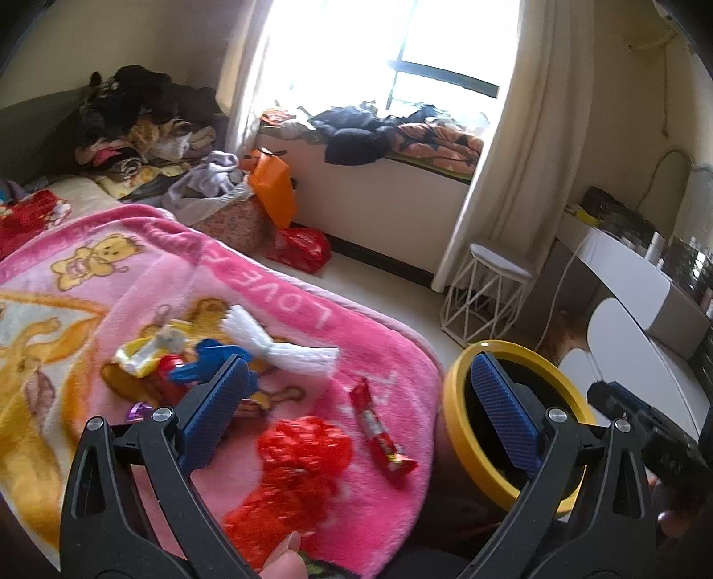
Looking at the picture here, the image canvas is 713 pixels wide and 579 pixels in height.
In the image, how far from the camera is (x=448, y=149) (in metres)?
1.218

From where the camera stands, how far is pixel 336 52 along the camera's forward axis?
1.715 meters

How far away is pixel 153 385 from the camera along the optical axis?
0.202 meters

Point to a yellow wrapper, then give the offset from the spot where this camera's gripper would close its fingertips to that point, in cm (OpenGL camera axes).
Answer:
(137, 356), offset (-21.3, -3.6, -6.6)

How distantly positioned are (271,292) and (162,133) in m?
1.462

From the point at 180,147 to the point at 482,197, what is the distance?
1622mm

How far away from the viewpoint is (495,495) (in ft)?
0.524

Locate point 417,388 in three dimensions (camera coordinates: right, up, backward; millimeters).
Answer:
(73, -126, -309)

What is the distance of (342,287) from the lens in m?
1.400

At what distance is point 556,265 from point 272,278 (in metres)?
1.360

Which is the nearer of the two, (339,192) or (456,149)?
(456,149)

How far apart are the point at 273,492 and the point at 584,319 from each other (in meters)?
1.457

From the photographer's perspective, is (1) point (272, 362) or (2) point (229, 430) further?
(1) point (272, 362)

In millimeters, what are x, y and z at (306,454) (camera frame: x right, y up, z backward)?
(-36, -121, -164)

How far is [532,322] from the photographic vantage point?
1.290m

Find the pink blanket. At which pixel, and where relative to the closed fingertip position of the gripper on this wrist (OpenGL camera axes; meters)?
(290,307), offset (-0.091, 0.003, -0.238)

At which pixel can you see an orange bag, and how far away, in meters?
(272, 191), 1.344 meters

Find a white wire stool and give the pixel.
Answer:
[485,293]

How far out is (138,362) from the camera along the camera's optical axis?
0.636 feet

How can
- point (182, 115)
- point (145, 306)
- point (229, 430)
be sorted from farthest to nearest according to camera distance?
1. point (182, 115)
2. point (145, 306)
3. point (229, 430)

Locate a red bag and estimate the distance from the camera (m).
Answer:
[303,249], 1.437 m

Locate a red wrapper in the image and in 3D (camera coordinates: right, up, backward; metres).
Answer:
(379, 432), at (0.021, -0.137, -0.227)

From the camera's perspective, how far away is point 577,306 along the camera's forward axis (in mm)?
1126
